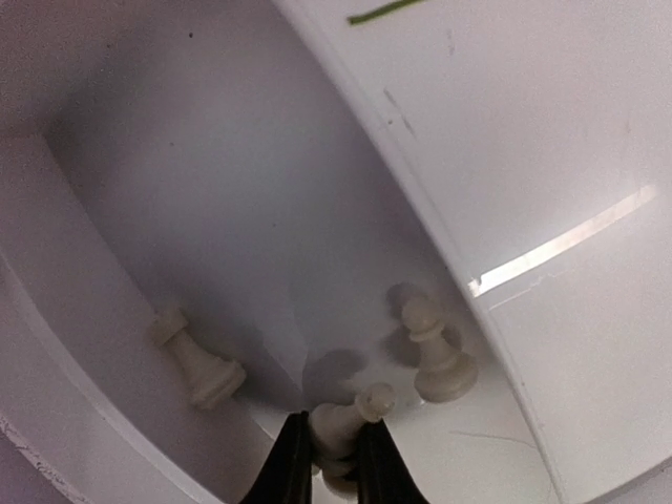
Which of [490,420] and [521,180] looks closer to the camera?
[521,180]

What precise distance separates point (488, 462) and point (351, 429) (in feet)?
0.20

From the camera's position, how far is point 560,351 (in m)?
0.08

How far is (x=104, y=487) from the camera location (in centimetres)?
10.2

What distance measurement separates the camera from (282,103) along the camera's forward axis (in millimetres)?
69

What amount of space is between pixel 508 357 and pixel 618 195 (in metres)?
0.05

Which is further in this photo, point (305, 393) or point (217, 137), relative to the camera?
point (305, 393)

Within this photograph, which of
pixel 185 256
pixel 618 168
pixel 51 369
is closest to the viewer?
pixel 618 168

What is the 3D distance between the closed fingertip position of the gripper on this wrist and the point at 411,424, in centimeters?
2.3

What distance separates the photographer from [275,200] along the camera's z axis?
77 millimetres

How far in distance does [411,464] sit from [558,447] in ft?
0.17

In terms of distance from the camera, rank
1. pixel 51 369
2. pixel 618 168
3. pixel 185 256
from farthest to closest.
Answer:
pixel 51 369, pixel 185 256, pixel 618 168

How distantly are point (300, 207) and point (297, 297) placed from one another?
2.2 cm

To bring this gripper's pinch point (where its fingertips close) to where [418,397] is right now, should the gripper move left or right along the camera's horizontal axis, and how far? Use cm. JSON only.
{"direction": "right", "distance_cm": 2.3}

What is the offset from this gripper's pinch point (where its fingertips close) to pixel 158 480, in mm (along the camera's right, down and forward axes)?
(-80, 54, 32)

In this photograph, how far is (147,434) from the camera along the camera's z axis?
0.225ft

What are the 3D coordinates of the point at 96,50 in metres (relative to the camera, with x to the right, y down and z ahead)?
(-0.062, -0.051, 0.070)

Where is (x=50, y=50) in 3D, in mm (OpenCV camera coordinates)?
(-82, -57, 71)

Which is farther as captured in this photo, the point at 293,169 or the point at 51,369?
the point at 51,369

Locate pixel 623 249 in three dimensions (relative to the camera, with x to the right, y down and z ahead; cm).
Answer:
(7.2, 0.1, 6.9)

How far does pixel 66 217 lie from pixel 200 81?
51 millimetres

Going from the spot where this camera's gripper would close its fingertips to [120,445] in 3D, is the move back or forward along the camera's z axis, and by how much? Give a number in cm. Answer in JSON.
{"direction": "forward", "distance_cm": 2.7}

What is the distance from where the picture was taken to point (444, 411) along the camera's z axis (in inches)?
3.63

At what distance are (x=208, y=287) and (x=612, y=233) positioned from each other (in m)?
0.10

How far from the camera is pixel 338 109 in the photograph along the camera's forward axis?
0.224ft

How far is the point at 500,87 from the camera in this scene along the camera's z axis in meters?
0.06

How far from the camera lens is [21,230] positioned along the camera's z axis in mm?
63
